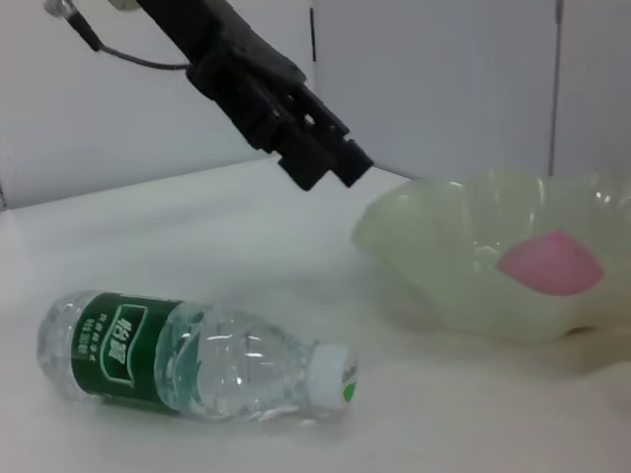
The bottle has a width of 59 mm.
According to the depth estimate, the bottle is 368 mm from the camera.
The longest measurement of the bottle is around 180 mm.
